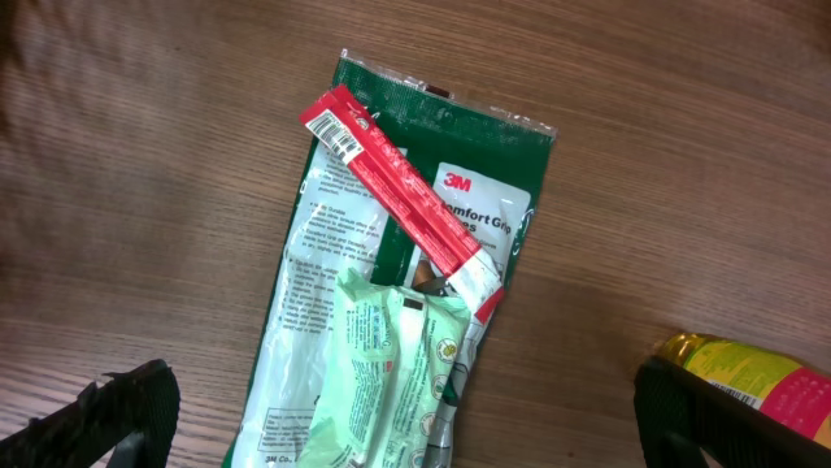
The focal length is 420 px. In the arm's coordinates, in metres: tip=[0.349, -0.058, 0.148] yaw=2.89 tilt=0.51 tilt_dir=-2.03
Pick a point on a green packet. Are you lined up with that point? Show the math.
Green packet: pixel (399, 326)
Where the gripper would land: (387, 309)
Error right in the picture ≈ 0.006 m
Error up in the picture ≈ -0.009 m
Picture right, in the arm's axes = (cos(yaw), sin(yaw)) = (cos(2.89), sin(2.89)) = (-0.969, 0.249)
Picture up, in the arm's axes = (-sin(yaw), cos(yaw)) = (-0.249, -0.969)
Move = error right × picture right + error up × picture up = 0.006 × (-0.969, 0.249) + (-0.009) × (-0.249, -0.969) = (-0.004, 0.010) m
Target = tip + move = (0.349, -0.058) + (-0.004, 0.010) = (0.345, -0.048) m
Distance to move = √((-0.004)² + 0.010²) = 0.011 m
Lined up (within 0.02 m)? 0.011 < 0.02, so yes
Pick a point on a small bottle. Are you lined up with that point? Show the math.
Small bottle: pixel (774, 384)
Where the gripper would land: (387, 309)
Error right in the picture ≈ 0.195 m
Error up in the picture ≈ -0.036 m
Picture right, in the arm's axes = (cos(yaw), sin(yaw)) = (cos(2.89), sin(2.89)) = (-0.969, 0.249)
Picture up, in the arm's axes = (-sin(yaw), cos(yaw)) = (-0.249, -0.969)
Move = error right × picture right + error up × picture up = 0.195 × (-0.969, 0.249) + (-0.036) × (-0.249, -0.969) = (-0.180, 0.083) m
Target = tip + move = (0.349, -0.058) + (-0.180, 0.083) = (0.169, 0.025) m
Distance to move = √((-0.180)² + 0.083²) = 0.198 m
Lined up (within 0.02 m)? 0.198 ≥ 0.02, so no
